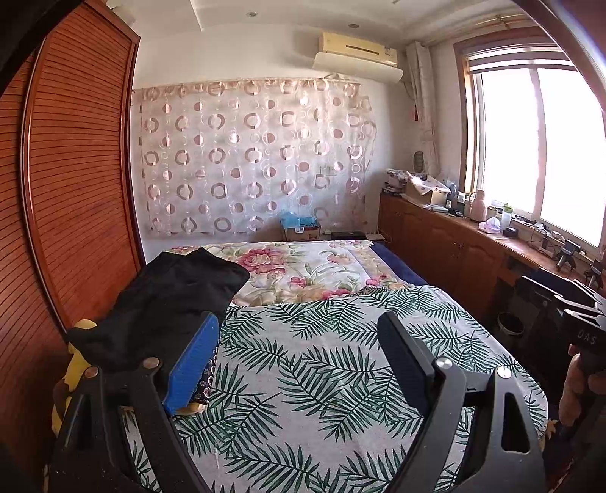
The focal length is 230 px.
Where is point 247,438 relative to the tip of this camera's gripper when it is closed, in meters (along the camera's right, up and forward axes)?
(-0.059, -0.186, 0.082)

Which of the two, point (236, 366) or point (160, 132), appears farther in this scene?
point (160, 132)

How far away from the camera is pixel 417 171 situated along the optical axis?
2.106 meters

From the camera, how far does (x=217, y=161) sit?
1.832 m

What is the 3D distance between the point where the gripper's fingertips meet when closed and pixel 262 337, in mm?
290

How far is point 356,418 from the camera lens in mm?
243

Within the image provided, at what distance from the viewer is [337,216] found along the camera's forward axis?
2.242m

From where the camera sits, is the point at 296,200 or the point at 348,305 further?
the point at 296,200

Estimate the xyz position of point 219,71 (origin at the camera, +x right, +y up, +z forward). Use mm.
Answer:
(-680, 1608, 1493)

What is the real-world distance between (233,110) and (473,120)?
208.2 cm

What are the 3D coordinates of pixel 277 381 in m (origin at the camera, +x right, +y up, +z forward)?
(-0.029, -0.185, 0.306)

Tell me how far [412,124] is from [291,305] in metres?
2.432

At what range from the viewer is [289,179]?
2.037 m

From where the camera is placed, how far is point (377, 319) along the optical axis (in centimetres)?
43.7

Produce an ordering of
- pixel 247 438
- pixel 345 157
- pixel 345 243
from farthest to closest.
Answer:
pixel 345 157 → pixel 345 243 → pixel 247 438

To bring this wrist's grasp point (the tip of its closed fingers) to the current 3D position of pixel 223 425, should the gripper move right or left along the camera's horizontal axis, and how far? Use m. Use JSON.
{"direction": "left", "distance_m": 0.093}

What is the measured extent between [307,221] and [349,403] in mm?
1913

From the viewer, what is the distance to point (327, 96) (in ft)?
5.775

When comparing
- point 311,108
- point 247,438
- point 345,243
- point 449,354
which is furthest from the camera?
point 311,108

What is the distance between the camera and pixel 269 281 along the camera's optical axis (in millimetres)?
1085

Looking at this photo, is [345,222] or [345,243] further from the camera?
[345,222]

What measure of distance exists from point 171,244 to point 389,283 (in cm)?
193.7

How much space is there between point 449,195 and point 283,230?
155.1cm

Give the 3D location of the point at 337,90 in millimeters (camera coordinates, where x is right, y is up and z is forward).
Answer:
(367, 1516, 1744)

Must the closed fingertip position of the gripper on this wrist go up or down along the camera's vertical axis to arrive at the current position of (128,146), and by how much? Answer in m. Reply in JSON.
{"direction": "up", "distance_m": 0.605}

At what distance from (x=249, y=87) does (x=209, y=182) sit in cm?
92.7

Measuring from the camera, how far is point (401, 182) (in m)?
1.918
